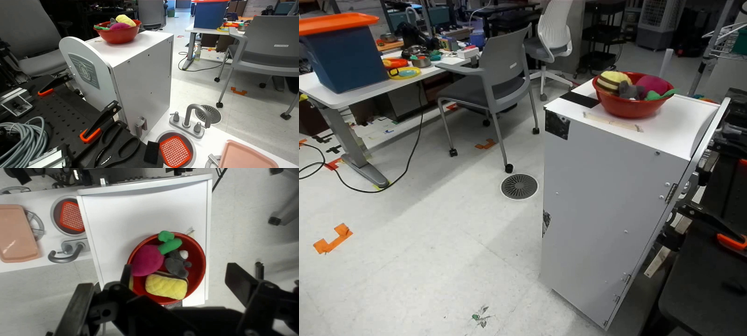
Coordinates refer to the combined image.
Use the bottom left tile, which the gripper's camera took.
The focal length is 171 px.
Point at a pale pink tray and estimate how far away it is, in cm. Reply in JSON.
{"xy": [17, 233], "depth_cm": 64.5}
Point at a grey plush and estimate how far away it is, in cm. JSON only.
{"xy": [176, 267], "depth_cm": 33.2}
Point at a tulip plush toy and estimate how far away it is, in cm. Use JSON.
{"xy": [148, 260], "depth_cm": 31.2}
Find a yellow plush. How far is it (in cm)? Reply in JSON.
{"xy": [167, 287], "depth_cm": 33.4}
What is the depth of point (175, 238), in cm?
31.8
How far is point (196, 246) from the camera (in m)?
0.322
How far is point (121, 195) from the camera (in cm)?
31.8
